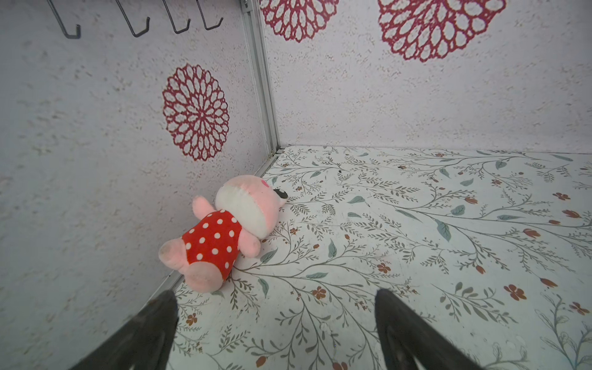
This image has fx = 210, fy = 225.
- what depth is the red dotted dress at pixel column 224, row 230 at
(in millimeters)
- 285 millimeters.
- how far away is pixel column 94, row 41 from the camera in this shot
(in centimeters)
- 25.2 centimeters.
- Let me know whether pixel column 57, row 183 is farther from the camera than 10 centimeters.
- Yes.
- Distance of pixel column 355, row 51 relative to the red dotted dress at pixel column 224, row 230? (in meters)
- 0.464 meters.
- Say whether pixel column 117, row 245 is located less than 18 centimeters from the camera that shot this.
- No.
